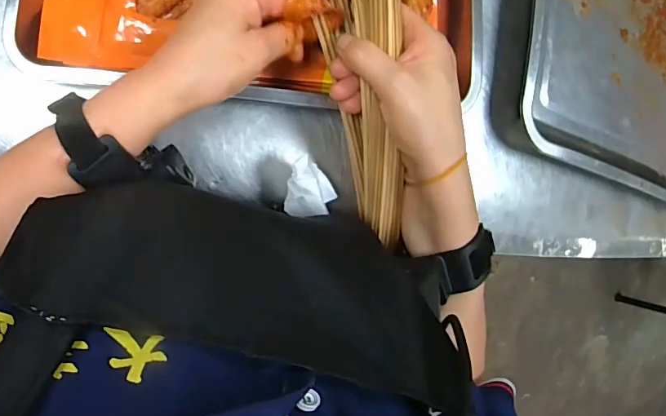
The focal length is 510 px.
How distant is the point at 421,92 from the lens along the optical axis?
293 millimetres

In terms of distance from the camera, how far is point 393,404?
21.5 centimetres

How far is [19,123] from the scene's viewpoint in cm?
35.3

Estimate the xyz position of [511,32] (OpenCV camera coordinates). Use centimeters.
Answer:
(18.9, -15.8, 46.3)

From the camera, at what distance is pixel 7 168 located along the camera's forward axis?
0.257 meters

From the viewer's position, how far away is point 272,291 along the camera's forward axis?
226 mm

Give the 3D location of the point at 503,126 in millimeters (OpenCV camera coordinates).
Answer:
(171, -69, 470)

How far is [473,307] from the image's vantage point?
1.175 feet

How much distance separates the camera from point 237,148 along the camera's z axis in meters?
0.401

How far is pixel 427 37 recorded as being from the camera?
0.996 ft

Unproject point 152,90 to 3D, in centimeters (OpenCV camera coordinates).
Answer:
(-10.3, -6.8, 27.1)

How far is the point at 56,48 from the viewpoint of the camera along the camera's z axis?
33.6cm
